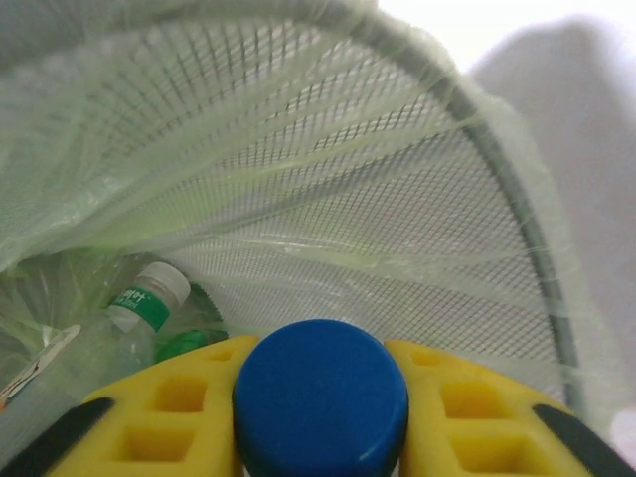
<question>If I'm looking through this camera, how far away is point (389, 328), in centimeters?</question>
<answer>Its depth is about 23.2 cm.</answer>
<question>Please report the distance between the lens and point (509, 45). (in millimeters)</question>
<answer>It's about 287 mm away.</answer>
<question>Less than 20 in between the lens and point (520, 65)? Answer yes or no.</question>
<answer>yes</answer>
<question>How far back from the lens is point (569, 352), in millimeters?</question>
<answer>Approximately 179 mm.</answer>
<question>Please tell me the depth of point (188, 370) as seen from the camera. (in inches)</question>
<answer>Close to 2.9 in.</answer>
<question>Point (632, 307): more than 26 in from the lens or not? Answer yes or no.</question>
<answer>no</answer>
